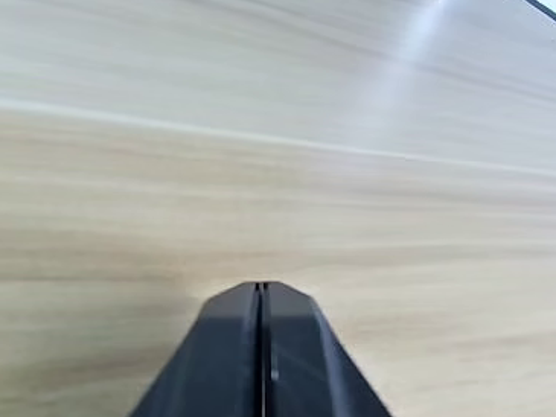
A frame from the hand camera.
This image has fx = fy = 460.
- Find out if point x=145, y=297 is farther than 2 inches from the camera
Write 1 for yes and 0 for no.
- 1
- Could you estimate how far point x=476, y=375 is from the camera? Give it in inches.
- Looks like 5.4 inches.
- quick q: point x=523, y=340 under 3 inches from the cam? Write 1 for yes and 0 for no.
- 0
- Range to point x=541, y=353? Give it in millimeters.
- The depth is 158 millimeters.
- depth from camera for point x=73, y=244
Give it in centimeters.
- Looks like 10.9 centimeters.
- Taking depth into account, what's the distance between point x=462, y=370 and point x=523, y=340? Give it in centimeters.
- Around 3.5 centimeters, point to point.
